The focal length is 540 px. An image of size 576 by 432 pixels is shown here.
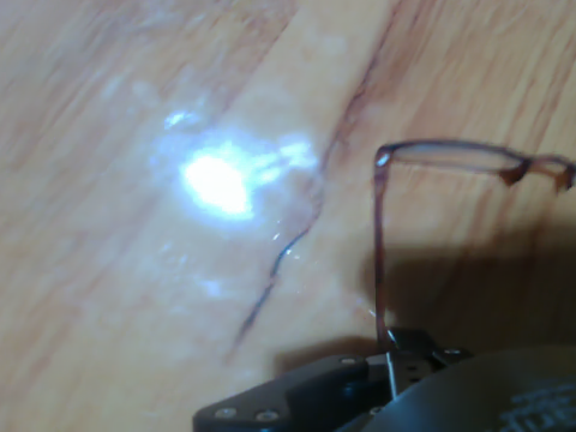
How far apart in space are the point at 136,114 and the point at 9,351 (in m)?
0.108

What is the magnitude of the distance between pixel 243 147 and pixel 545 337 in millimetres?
150

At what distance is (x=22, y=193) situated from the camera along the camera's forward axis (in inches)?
8.92

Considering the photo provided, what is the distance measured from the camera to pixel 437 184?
0.225 m

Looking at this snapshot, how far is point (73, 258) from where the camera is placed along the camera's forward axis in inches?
8.89

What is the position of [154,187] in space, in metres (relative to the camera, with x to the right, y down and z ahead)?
(-0.055, -0.012, 0.226)

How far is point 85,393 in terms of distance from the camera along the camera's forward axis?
0.225m

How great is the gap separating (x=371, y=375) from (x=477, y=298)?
107 mm

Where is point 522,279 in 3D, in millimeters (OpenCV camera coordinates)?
(99, 27, 224)

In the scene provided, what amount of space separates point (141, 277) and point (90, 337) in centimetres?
3.1

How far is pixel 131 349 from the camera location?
225 millimetres

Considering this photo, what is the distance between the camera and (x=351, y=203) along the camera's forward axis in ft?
0.739

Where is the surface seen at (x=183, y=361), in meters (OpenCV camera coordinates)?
(-0.043, 0.060, 0.225)

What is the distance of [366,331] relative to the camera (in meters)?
0.224

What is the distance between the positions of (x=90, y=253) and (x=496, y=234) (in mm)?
168

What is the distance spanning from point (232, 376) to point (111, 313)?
0.182 feet

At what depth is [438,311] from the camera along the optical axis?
22.4cm

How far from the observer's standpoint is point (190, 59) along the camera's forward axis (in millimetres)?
227
